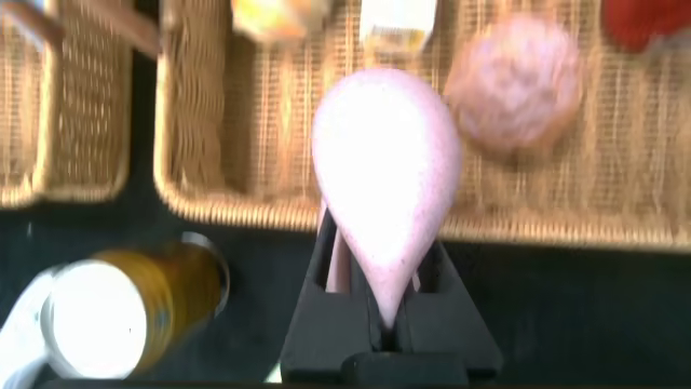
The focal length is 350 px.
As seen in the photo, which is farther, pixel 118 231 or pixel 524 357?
pixel 118 231

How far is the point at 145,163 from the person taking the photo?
26.8 centimetres

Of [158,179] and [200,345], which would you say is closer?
[158,179]

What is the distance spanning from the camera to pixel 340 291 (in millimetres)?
84

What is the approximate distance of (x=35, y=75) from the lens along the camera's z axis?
0.277 metres

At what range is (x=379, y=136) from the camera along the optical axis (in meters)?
0.082

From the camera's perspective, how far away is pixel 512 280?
23.8 cm

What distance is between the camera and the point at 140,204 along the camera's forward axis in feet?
0.887

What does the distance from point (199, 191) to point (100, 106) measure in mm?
102

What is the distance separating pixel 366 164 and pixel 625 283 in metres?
0.243

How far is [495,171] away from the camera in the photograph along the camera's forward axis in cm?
23.5

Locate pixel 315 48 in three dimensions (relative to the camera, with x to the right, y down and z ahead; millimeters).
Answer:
(-19, -106, 247)

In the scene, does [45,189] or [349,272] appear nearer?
[349,272]

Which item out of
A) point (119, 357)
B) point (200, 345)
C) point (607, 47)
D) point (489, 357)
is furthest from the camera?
point (200, 345)

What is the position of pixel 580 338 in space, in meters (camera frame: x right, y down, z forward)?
(0.160, 0.094, 0.233)

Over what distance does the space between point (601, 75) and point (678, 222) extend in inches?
4.19

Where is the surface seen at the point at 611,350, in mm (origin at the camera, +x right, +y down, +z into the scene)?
(179, 101, 231)

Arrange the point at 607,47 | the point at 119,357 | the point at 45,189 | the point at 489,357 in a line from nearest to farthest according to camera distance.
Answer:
the point at 489,357, the point at 119,357, the point at 45,189, the point at 607,47

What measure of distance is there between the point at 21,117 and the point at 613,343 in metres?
0.469

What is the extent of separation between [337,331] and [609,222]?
192mm

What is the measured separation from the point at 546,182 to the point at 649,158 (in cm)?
6.5

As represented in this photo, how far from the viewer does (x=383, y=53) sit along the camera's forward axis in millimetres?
240

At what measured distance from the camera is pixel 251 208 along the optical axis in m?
0.187
